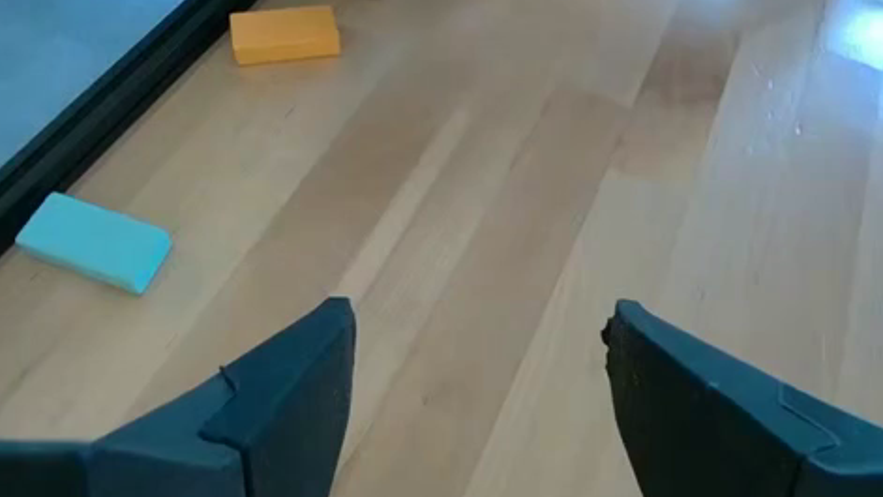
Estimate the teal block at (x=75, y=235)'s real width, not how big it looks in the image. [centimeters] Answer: 3.1
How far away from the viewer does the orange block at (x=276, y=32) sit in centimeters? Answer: 35.8
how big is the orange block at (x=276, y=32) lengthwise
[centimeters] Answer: 6.0
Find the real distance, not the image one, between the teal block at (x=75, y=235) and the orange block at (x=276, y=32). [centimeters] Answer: 16.0
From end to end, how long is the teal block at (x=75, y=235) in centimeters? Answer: 6.5
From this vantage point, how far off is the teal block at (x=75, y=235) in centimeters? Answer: 28.0
